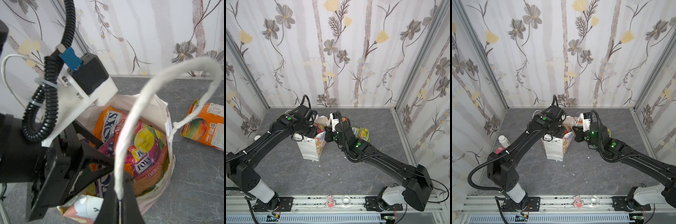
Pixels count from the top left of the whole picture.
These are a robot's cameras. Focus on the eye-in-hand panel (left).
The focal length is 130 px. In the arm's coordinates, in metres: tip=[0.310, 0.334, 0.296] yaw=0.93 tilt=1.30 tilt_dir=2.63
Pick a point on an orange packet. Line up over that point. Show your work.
Orange packet: at (220, 131)
Spot straight below the gripper: (172, 223)
Gap right in the picture ≈ 0.168 m
Gap up in the picture ≈ 0.154 m
Picture right, in the arm's axes = (cos(yaw), sin(yaw)) = (cos(0.93), sin(0.93)) = (0.598, 0.802)
Picture up, in the arm's axes = (-sin(yaw), cos(yaw)) = (-0.802, 0.598)
Move = gap right × picture right + gap up × picture up = 0.168 × (0.598, 0.802) + 0.154 × (-0.802, 0.598) = (-0.023, 0.227) m
Goal = tip + move = (0.310, 0.334) + (-0.023, 0.227) = (0.287, 0.561) m
Length of the move = √((-0.023)² + 0.227²) = 0.228 m
Already lined up (within 0.02 m)? 0.228 ≥ 0.02, so no
